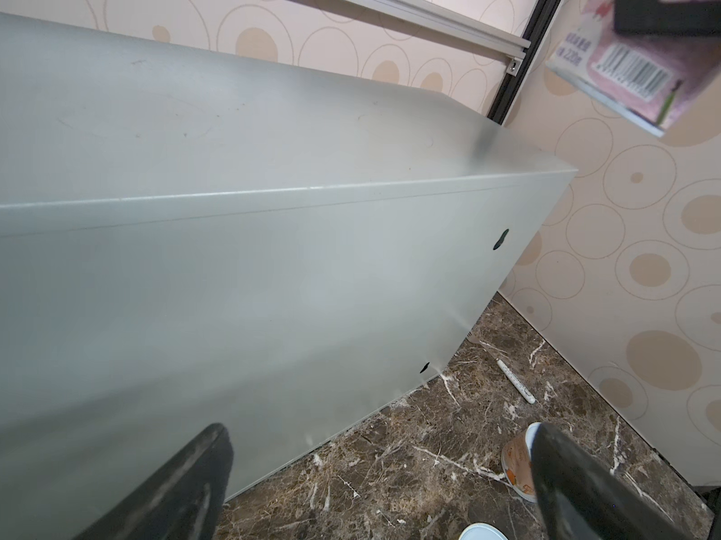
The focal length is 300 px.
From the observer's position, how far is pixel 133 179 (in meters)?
0.11

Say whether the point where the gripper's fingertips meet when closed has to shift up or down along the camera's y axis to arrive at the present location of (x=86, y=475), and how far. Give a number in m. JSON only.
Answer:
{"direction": "down", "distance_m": 0.059}

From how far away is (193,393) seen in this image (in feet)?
0.61

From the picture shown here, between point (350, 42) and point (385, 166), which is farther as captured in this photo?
point (350, 42)

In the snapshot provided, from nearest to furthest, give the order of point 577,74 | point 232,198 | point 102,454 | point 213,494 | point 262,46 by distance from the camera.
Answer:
point 213,494
point 232,198
point 577,74
point 102,454
point 262,46

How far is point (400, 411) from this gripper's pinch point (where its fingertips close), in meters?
0.39

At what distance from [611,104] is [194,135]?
0.20 m

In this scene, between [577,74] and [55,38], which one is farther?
[55,38]

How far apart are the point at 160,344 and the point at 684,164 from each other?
716 millimetres

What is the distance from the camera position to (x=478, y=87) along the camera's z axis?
648 millimetres

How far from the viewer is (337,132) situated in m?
0.20

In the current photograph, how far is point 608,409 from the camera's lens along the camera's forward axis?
0.53 m

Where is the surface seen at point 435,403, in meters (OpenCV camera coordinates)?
(0.119, 0.196, 0.467)

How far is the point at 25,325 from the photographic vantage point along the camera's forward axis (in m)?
0.11

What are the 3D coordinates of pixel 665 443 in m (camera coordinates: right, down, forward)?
(0.576, 0.305, 0.533)

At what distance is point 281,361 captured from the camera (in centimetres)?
21.6

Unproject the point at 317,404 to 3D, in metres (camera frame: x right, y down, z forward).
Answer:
(-0.041, 0.123, 0.300)

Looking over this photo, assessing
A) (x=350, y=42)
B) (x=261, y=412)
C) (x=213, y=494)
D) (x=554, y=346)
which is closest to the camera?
(x=213, y=494)

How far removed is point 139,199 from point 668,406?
80.7 cm

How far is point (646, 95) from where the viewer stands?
0.13 metres

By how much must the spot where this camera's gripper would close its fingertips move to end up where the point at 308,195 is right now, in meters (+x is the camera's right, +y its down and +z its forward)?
(-0.029, -0.082, 0.046)

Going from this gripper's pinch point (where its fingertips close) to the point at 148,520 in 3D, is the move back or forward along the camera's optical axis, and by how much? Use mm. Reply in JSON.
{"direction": "back", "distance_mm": 29}

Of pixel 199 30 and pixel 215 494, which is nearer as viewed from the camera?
pixel 215 494

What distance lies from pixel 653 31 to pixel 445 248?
154 millimetres

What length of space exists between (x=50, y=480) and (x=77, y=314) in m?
0.11

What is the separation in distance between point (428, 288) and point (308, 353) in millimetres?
117

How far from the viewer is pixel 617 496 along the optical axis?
62mm
